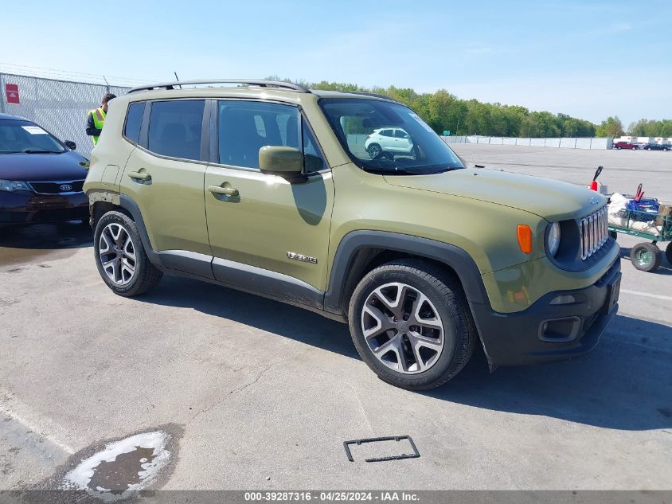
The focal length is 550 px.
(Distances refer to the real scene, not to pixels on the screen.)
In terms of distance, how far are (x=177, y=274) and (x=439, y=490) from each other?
119 inches

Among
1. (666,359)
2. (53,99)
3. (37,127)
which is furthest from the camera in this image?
(53,99)

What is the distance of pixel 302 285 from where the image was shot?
3889 mm

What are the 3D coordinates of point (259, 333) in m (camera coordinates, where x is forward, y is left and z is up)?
(4.43, 0.61, -0.65)

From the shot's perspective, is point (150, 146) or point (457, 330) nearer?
point (457, 330)

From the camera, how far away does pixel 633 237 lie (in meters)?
8.32

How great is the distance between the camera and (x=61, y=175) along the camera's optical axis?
24.5 feet

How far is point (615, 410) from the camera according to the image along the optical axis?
3359mm

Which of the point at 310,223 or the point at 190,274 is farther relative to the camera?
the point at 190,274

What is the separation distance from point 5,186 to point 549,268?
6.76 m

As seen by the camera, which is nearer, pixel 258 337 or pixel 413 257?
pixel 413 257

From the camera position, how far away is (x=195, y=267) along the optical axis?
14.9 feet

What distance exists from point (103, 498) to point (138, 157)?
3.12 m

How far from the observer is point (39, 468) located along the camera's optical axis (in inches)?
106

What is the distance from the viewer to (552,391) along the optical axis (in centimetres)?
359

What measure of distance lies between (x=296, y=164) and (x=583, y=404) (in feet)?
7.83

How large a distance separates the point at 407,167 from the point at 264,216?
1.08m

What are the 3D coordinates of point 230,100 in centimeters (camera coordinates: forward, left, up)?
(430, 83, 118)

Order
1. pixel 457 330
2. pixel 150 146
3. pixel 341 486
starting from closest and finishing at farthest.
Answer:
1. pixel 341 486
2. pixel 457 330
3. pixel 150 146

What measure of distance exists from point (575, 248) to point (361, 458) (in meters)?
1.78

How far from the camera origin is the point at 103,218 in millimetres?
5186

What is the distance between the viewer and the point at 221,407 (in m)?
3.29

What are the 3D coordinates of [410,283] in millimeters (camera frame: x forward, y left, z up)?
(3385, -458, -196)
